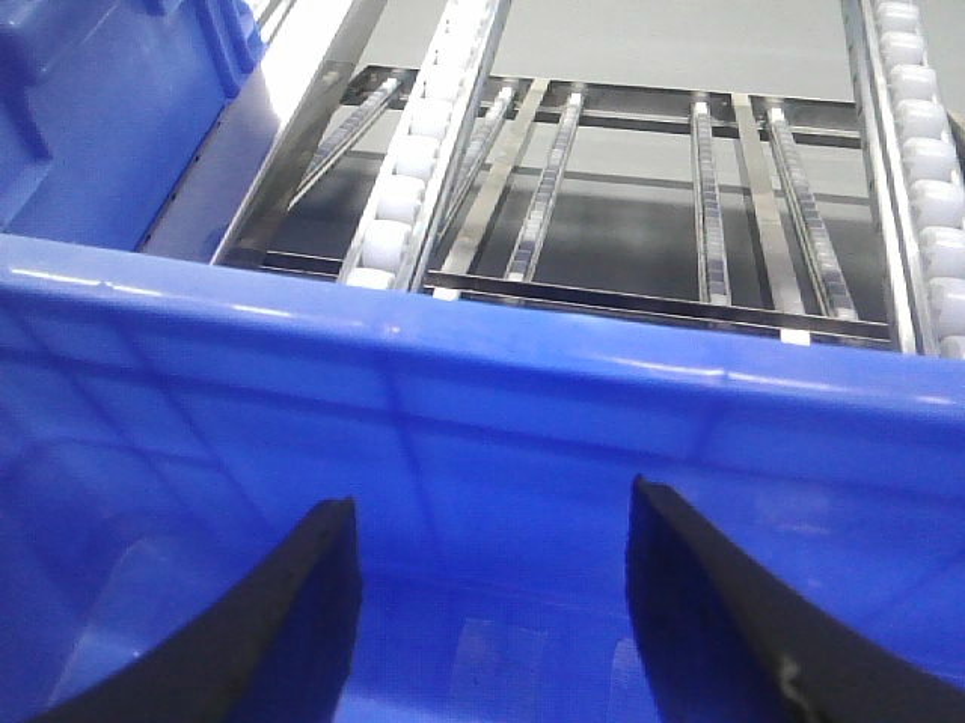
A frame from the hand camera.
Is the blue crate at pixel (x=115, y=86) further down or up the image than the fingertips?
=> Up.
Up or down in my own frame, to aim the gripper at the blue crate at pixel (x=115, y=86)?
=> Up.
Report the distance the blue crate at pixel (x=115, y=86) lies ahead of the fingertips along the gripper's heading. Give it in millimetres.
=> 267 millimetres.
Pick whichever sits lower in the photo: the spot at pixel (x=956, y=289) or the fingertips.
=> The fingertips.
